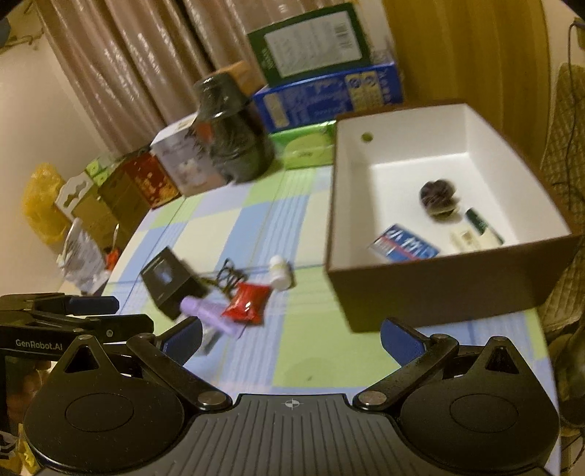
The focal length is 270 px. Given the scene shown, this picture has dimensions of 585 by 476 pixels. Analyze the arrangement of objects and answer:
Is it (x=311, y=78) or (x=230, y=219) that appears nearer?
(x=311, y=78)

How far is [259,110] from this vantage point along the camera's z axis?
0.49 m

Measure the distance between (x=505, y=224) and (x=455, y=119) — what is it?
0.21 metres

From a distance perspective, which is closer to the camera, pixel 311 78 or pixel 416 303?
pixel 416 303

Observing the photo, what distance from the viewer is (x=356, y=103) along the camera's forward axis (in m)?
0.43

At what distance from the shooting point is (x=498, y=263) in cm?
16.8

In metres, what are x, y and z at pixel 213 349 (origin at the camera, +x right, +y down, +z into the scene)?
(-0.102, 0.125, 0.337)

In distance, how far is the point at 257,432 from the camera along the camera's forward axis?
4.6 centimetres

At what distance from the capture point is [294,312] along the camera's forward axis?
334 millimetres

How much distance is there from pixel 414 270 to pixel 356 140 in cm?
34.1

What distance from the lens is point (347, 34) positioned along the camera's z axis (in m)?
0.34

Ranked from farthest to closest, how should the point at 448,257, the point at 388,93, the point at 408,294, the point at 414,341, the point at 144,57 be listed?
the point at 144,57, the point at 388,93, the point at 408,294, the point at 448,257, the point at 414,341

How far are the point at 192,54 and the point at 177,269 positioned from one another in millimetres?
1359

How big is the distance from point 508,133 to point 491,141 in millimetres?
455

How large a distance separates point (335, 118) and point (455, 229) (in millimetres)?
270

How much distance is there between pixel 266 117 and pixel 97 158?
125.9 cm

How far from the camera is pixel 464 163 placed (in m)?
0.41

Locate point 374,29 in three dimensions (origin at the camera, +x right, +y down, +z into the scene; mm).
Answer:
(208, -565, 491)

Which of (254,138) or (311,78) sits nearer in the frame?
(311,78)

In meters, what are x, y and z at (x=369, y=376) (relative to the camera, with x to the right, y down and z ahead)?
(0.079, 0.122, 0.247)

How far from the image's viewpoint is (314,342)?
0.30 m

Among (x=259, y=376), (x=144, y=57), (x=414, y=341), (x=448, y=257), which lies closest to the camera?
(x=414, y=341)

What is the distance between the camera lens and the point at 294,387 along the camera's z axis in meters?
0.27
